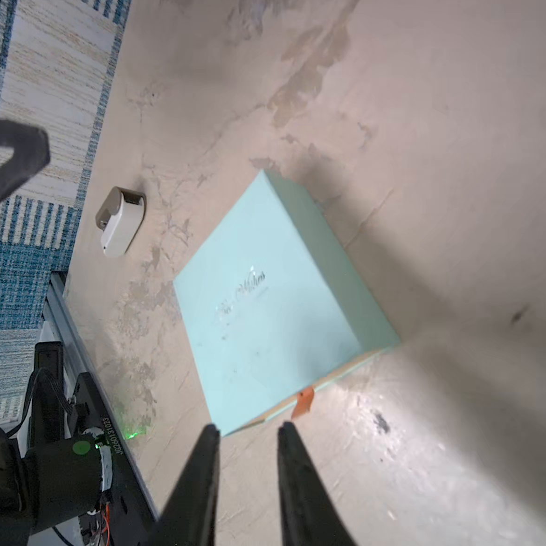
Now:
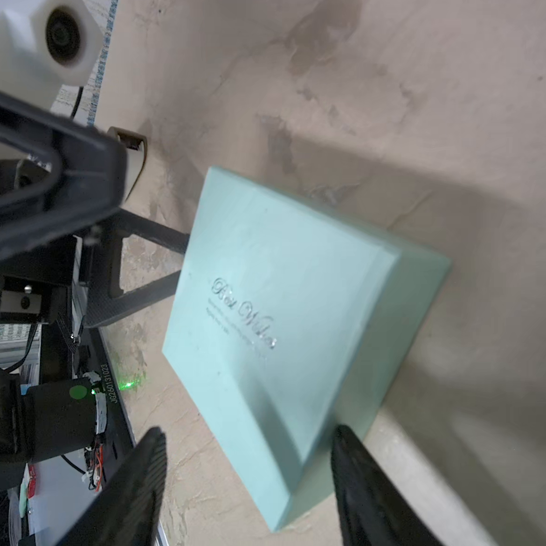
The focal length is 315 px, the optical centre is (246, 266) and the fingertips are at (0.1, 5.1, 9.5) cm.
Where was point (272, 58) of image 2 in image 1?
[257, 117]
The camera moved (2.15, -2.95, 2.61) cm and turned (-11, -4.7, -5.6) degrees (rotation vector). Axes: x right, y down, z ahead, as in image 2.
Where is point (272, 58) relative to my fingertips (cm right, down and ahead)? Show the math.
Match in image 1: (257, 117)
Lens distortion: small
Without the rotation = (257, 117) rotated by (11, 4.7, 5.6) degrees = (306, 36)
Shift in x = 306 - 272 = 34 px
Pixels from centre = 306 - 246 = 60 px
Depth = (focal length × move right - pixels from centre × move ahead) / shift = (315 × 2.15 - 60 × 2.61) / 34 = (677.25 - 156.6) / 34 = 520.65 / 34 = 15.3 cm
Right of the camera ≈ 1.3 cm
Down from the camera ≈ -9.5 cm
Offset = (right, down, depth) - fingertips = (1.3, -9.5, 15.3) - (0.1, 5.1, 9.5) = (1.2, -14.6, 5.8) cm
Would closing now pinch that exact spot? no
